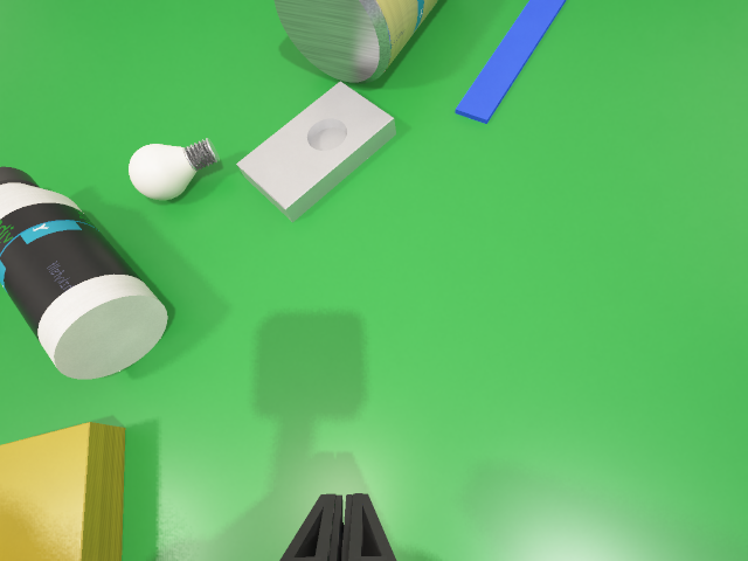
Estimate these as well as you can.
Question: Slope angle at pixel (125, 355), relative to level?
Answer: 90 degrees

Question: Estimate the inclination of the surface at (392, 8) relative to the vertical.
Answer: 18 degrees

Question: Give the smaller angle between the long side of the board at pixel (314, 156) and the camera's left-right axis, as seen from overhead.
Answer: 43 degrees

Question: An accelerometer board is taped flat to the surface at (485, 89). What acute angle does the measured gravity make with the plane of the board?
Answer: 90 degrees

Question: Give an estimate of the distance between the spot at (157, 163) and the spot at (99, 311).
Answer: 8.7 centimetres

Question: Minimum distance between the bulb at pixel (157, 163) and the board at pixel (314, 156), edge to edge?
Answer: 1.1 centimetres

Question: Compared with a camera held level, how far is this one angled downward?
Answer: 64 degrees

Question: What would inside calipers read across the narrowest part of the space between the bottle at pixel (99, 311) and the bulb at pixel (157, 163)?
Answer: 2.8 centimetres

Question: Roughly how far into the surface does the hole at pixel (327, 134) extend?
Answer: 0.7 centimetres

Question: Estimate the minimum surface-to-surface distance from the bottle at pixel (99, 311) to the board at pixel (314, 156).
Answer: 7.2 centimetres

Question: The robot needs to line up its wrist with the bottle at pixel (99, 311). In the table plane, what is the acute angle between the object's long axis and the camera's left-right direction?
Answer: 44 degrees

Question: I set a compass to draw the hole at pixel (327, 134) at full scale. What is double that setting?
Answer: 2.2 centimetres

